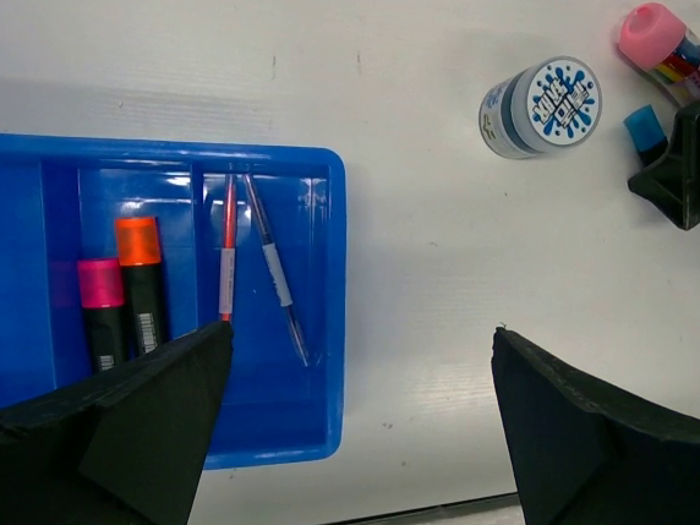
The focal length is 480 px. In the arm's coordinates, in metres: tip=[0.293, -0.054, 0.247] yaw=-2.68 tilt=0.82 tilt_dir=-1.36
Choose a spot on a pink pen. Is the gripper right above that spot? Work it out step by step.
Pink pen: at (227, 260)
Going straight down, the gripper lands at: (294, 276)
Error right in the image ≈ -0.050 m
Error up in the image ≈ 0.014 m
Image right, in the arm's axes = (cos(yaw), sin(yaw)) = (cos(-2.68), sin(-2.68)) = (-0.895, -0.445)
Image up, in the arm's axes = (-sin(yaw), cos(yaw)) = (0.445, -0.895)
Move = error right * image right + error up * image up = -0.050 * (-0.895, -0.445) + 0.014 * (0.445, -0.895) = (0.051, 0.010) m
New position = tip + move = (0.293, -0.054) + (0.051, 0.010) = (0.344, -0.044) m
Length of the move = sqrt(0.051^2 + 0.010^2) = 0.052 m
Lined up (within 0.02 m)? 0.052 >= 0.02, so no
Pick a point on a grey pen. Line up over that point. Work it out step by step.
Grey pen: at (274, 278)
Going straight down, the gripper lands at: (294, 276)
Error right in the image ≈ -0.016 m
Error up in the image ≈ 0.000 m
Image right, in the arm's axes = (cos(yaw), sin(yaw)) = (cos(-2.68), sin(-2.68)) = (-0.895, -0.445)
Image up, in the arm's axes = (-sin(yaw), cos(yaw)) = (0.445, -0.895)
Move = error right * image right + error up * image up = -0.016 * (-0.895, -0.445) + 0.000 * (0.445, -0.895) = (0.014, 0.007) m
New position = tip + move = (0.293, -0.054) + (0.014, 0.007) = (0.307, -0.047) m
Length of the move = sqrt(0.014^2 + 0.007^2) = 0.016 m
Lined up before the move (within 0.02 m)? 0.016 < 0.02, so yes
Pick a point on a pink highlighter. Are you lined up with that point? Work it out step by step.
Pink highlighter: at (103, 313)
Going straight down, the gripper lands at: (294, 276)
Error right in the image ≈ -0.132 m
Error up in the image ≈ -0.021 m
Image right, in the arm's axes = (cos(yaw), sin(yaw)) = (cos(-2.68), sin(-2.68)) = (-0.895, -0.445)
Image up, in the arm's axes = (-sin(yaw), cos(yaw)) = (0.445, -0.895)
Move = error right * image right + error up * image up = -0.132 * (-0.895, -0.445) + (-0.021) * (0.445, -0.895) = (0.109, 0.078) m
New position = tip + move = (0.293, -0.054) + (0.109, 0.078) = (0.402, 0.024) m
Length of the move = sqrt(0.109^2 + 0.078^2) = 0.134 m
Lined up (within 0.02 m)? 0.134 >= 0.02, so no
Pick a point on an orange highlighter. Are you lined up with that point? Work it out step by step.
Orange highlighter: at (143, 284)
Going straight down, the gripper lands at: (294, 276)
Error right in the image ≈ -0.106 m
Error up in the image ≈ -0.002 m
Image right, in the arm's axes = (cos(yaw), sin(yaw)) = (cos(-2.68), sin(-2.68)) = (-0.895, -0.445)
Image up, in the arm's axes = (-sin(yaw), cos(yaw)) = (0.445, -0.895)
Move = error right * image right + error up * image up = -0.106 * (-0.895, -0.445) + (-0.002) * (0.445, -0.895) = (0.094, 0.049) m
New position = tip + move = (0.293, -0.054) + (0.094, 0.049) = (0.387, -0.005) m
Length of the move = sqrt(0.094^2 + 0.049^2) = 0.106 m
Lined up (within 0.02 m)? 0.106 >= 0.02, so no
